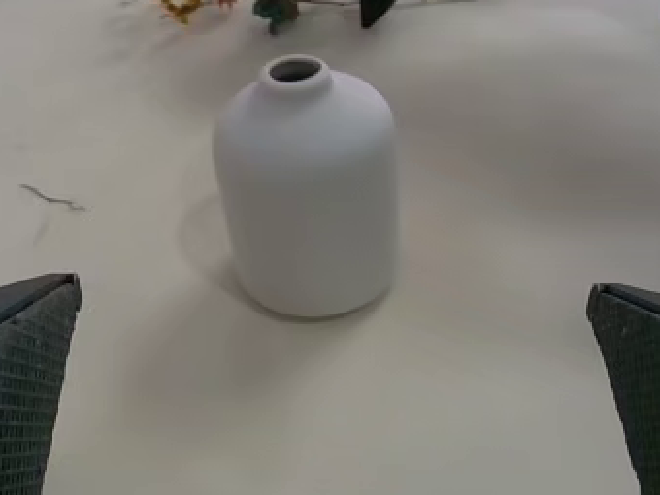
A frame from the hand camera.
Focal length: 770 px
Would you say point 299,268 lies more than 20 inches from where the camera is?
no
farther from camera: point 329,113 or point 35,214?
point 35,214
Is the gap between the camera and point 224,263 smaller than 20 inches?
yes
In this photo, does point 655,24 lie less than 24 inches from the point the shot was taken from?
yes
